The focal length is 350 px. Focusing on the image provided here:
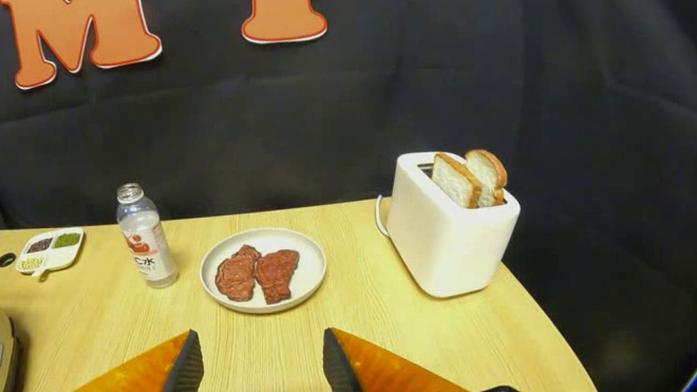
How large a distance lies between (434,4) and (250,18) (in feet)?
1.202

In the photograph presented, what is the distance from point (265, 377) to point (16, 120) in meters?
0.776

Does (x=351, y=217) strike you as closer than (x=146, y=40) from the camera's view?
No

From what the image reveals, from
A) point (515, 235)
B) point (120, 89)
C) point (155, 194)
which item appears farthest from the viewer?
point (515, 235)

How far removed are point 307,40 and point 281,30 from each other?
0.053 meters

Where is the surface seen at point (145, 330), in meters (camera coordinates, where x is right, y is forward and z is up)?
(-0.276, 0.384, -0.227)

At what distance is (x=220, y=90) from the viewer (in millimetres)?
568

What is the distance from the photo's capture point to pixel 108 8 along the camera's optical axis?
410 millimetres

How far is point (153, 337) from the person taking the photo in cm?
37.4

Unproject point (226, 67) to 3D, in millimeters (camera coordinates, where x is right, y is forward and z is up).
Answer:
(-212, 547, 270)

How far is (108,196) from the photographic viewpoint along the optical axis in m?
0.623

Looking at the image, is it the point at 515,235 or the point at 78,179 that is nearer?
the point at 78,179

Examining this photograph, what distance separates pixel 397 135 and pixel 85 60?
66.5 centimetres

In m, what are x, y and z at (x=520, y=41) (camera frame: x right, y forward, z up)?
(0.434, 0.643, 0.387)

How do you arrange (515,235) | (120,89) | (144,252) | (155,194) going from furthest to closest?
(515,235) > (155,194) > (120,89) > (144,252)

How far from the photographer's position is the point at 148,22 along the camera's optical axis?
0.455 metres

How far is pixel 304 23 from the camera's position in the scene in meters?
0.536

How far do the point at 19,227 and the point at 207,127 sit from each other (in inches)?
26.23

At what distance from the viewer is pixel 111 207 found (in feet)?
2.102

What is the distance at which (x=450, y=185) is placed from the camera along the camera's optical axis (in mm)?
465

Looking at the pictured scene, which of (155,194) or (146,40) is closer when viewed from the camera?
(146,40)

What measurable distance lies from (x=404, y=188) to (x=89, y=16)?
67.8 centimetres

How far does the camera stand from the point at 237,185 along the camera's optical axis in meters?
0.684
